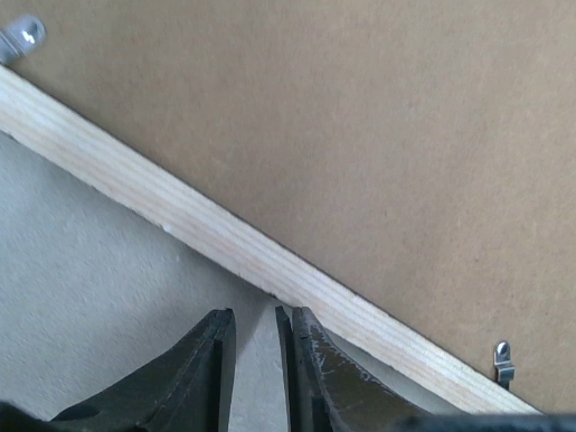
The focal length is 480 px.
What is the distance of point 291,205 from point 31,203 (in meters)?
0.08

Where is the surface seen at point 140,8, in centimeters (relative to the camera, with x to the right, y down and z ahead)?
(-4.3, -6.1, 14.3)

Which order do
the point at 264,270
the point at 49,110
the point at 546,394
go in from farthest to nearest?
1. the point at 546,394
2. the point at 264,270
3. the point at 49,110

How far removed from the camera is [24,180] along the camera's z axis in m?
0.14

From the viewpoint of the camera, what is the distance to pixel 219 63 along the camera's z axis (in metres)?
0.15

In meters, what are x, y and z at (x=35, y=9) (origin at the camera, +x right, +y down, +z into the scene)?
(-0.070, -0.057, 0.134)

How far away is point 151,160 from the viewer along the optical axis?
14.6cm

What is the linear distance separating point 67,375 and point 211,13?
0.12m

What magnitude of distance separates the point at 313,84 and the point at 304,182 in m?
0.03

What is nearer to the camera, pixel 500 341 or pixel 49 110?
pixel 49 110

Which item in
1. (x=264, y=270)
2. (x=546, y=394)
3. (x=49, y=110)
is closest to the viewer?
(x=49, y=110)

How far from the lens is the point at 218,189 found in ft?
0.51

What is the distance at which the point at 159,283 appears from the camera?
151 millimetres

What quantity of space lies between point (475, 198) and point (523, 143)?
0.03 meters

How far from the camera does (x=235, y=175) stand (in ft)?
0.51

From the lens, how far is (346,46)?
16.4 cm

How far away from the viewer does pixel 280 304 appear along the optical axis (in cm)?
16.3

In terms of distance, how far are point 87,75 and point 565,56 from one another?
17.6 centimetres

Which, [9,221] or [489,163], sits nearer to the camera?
[9,221]

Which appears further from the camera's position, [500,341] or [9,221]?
[500,341]

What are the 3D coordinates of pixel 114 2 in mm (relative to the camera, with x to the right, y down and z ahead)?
(-50, -61, 140)

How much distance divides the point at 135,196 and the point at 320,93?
0.07 metres

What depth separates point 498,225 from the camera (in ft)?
0.61
